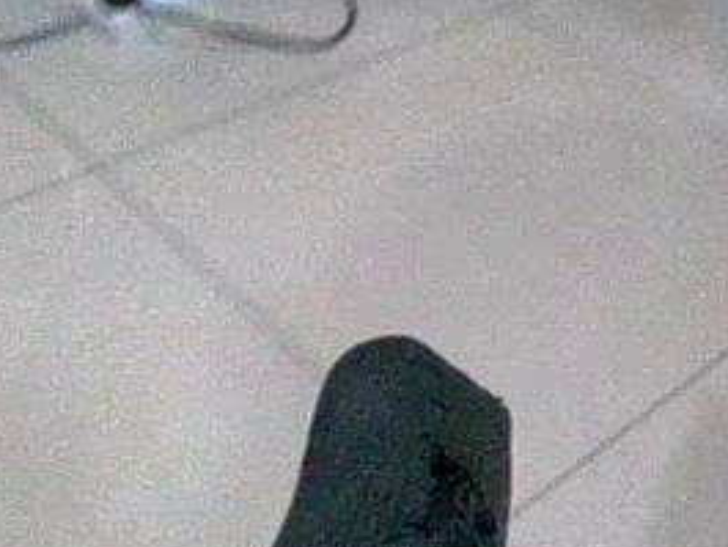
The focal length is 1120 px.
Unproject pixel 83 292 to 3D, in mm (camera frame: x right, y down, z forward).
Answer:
(-227, 18, 974)

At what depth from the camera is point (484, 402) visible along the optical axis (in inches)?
3.79

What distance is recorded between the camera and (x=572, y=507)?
2.652ft

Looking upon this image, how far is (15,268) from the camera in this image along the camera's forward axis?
994 millimetres

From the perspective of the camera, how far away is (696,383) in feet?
2.926

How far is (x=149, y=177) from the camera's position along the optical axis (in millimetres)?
1083

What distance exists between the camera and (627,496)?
815mm

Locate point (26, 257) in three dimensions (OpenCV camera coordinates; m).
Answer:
(-0.280, -0.012, 1.005)

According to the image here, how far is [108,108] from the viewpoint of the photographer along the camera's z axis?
1.164 meters

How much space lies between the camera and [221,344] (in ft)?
3.042

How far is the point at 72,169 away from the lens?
1.092 m
